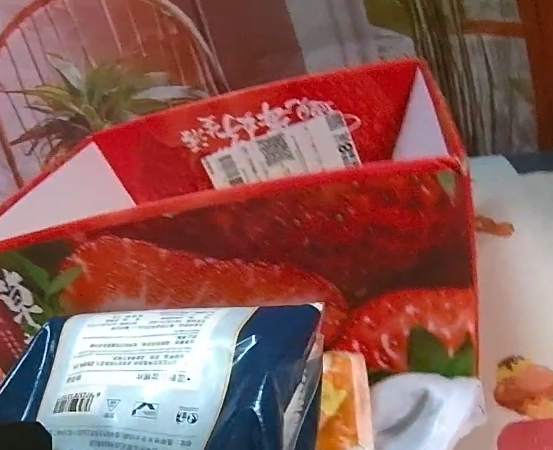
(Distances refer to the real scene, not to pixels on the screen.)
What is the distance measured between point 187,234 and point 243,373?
9.1cm

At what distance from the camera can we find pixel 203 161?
46.5 cm

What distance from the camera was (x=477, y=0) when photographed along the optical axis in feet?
1.850

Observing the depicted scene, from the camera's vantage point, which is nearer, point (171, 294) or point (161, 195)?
point (171, 294)

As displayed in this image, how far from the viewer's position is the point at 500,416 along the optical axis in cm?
23.2

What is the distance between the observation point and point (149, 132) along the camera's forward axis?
463 millimetres

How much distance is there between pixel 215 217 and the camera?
0.742ft

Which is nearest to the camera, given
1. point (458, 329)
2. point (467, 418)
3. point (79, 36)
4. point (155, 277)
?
point (467, 418)

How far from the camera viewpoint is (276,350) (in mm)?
164

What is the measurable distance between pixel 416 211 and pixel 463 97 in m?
0.488

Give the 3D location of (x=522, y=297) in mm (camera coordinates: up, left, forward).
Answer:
(-39, -159, 309)

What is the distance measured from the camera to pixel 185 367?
0.164m

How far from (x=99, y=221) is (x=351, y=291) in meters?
0.122

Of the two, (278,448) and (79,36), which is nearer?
(278,448)

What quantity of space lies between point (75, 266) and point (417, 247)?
0.168 m

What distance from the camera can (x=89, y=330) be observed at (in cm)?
18.8

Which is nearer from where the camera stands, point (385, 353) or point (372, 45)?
point (385, 353)

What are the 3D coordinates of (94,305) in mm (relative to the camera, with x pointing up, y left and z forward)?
(-41, 98, 267)

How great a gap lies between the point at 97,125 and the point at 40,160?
13.7 centimetres

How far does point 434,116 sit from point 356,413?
16.4 cm

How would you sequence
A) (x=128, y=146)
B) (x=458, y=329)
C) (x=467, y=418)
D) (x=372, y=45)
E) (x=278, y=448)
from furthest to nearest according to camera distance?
1. (x=372, y=45)
2. (x=128, y=146)
3. (x=458, y=329)
4. (x=467, y=418)
5. (x=278, y=448)

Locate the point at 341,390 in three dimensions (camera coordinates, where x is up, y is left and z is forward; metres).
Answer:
(-0.072, -0.030, 0.223)

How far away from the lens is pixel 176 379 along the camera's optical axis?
0.161m
